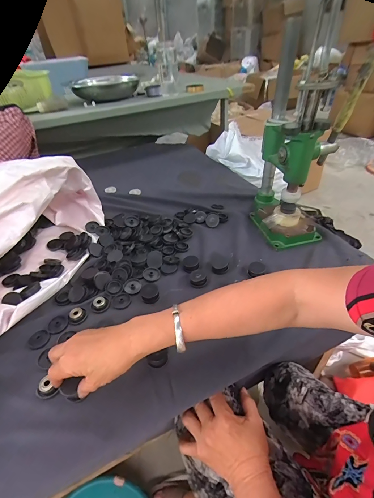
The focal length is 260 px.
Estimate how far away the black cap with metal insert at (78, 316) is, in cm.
44.9
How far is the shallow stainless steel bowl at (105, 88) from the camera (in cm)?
99.0
